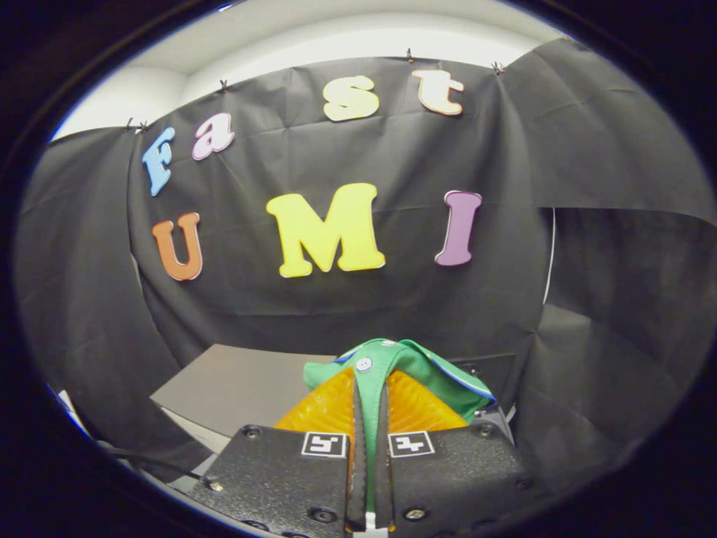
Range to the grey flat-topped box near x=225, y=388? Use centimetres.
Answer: 37.3 centimetres
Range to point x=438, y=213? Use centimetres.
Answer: 73.1 centimetres
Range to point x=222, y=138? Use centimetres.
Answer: 70.1 centimetres
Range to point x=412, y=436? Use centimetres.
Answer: 6.0 centimetres
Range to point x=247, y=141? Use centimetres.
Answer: 70.5 centimetres
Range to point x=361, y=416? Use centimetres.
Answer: 8.4 centimetres
